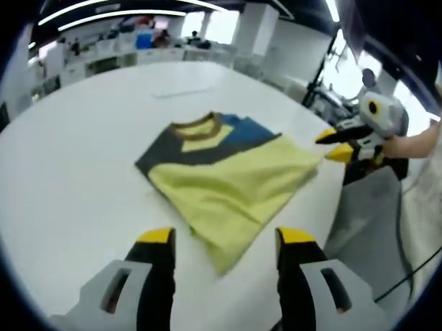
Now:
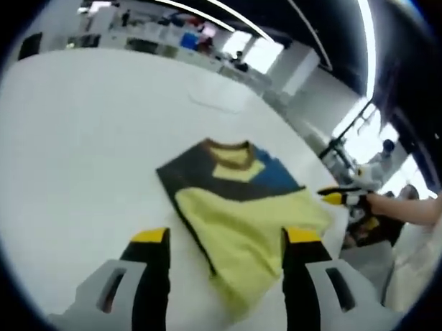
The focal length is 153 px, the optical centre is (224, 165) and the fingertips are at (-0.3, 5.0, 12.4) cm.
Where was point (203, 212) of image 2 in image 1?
[171, 181]
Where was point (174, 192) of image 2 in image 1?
[147, 173]
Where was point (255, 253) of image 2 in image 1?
[231, 205]
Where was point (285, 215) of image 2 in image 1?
[261, 164]
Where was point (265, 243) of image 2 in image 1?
[241, 193]
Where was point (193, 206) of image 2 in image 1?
[162, 178]
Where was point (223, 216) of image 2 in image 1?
[193, 180]
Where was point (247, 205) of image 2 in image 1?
[218, 165]
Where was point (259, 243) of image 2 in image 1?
[234, 196]
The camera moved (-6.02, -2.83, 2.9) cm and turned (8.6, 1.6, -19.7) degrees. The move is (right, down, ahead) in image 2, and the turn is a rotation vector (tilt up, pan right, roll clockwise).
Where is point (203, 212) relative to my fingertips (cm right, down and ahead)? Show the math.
In image 1: (171, 181)
Lens distortion: small
Corrected for the turn = (171, 181) rotated by (-8.6, -1.6, 19.7) degrees = (159, 184)
Disparity in x = 159 − 203 = -44 px
Pixels from centre = 159 − 224 = -65 px
Depth = (focal length × move right − pixels from centre × move ahead) ÷ disparity = (153 × (-6.02) − (-65) × 2.9) ÷ (-44) = (-921.06 − (-188.5)) ÷ (-44) = -732.56 ÷ (-44) = 16.6 cm
Right of the camera ≈ -2.4 cm
Down from the camera ≈ 5.4 cm
Offset = (right, down, depth) − fingertips = (-2.4, 5.4, 16.6) − (-0.3, 5.0, 12.4) = (-2.1, 0.4, 4.2) cm
Between the fingers? no
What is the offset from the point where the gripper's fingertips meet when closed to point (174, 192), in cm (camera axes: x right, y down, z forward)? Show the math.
In image 1: (147, 173)
Lens distortion: too large to triangulate
Depth by eye ≈ 18.2 cm
Right of the camera ≈ -6.2 cm
Down from the camera ≈ 3.4 cm
Offset = (right, down, depth) − fingertips = (-6.2, 3.4, 18.2) − (-0.3, 5.0, 12.4) = (-5.9, -1.6, 5.8) cm
Between the fingers? no
